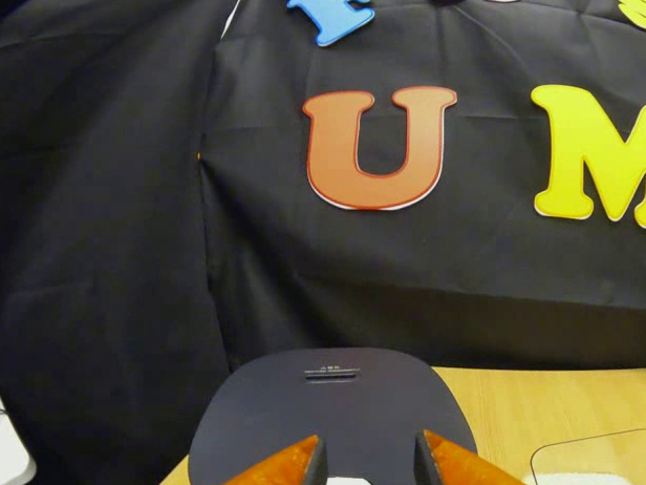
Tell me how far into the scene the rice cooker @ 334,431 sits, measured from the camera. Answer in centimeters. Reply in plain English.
The distance between the lens and the rice cooker @ 334,431 is 20.5 cm.

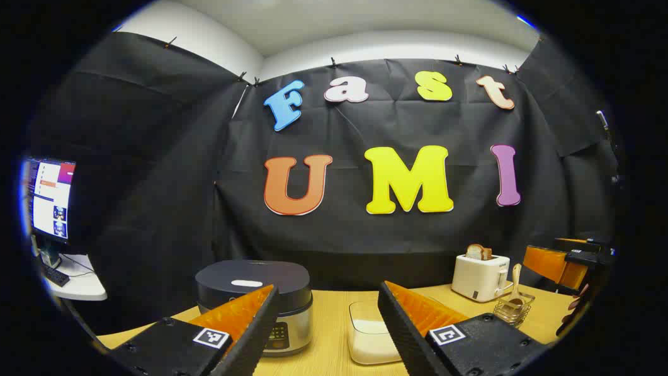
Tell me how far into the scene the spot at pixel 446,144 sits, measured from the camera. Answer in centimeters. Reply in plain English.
The distance between the lens and the spot at pixel 446,144 is 69.0 cm.

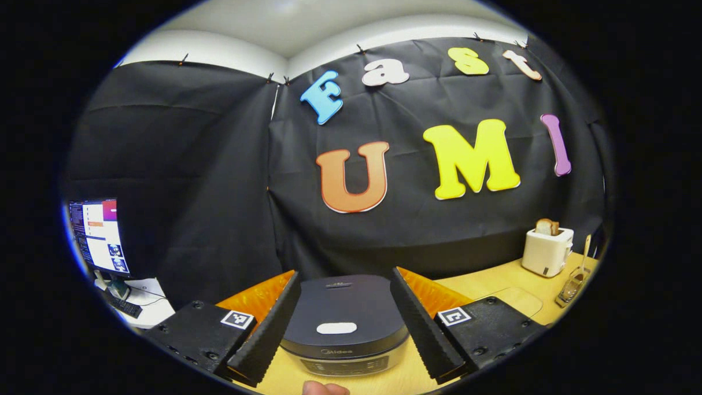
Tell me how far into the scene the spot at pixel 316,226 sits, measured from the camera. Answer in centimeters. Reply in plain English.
The distance between the lens and the spot at pixel 316,226 is 73.6 cm.

